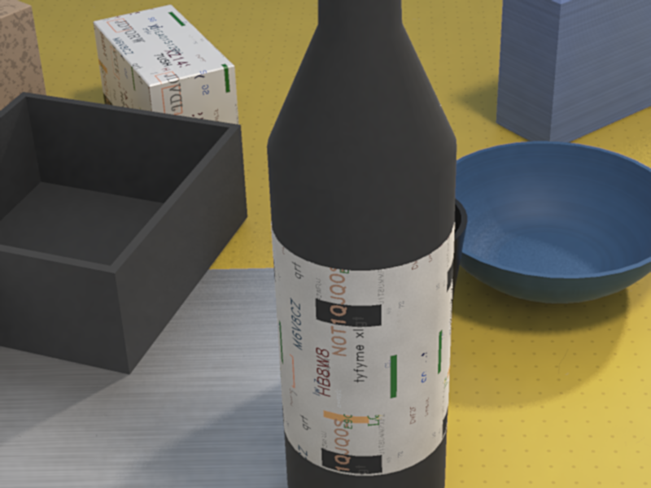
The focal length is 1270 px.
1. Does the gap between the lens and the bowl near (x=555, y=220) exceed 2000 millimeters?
No
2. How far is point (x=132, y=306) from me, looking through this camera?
In camera coordinates, point (x=132, y=306) has a depth of 670 millimeters.
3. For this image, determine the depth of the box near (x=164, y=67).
In camera coordinates, the box near (x=164, y=67) has a depth of 837 millimeters.
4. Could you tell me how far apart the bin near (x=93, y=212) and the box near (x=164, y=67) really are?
The straight-line distance between the bin near (x=93, y=212) and the box near (x=164, y=67) is 108 millimeters.
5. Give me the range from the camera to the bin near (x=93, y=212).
The bin near (x=93, y=212) is at a depth of 813 millimeters.
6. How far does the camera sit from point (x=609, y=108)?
From the lens, point (x=609, y=108) is about 891 millimeters away.
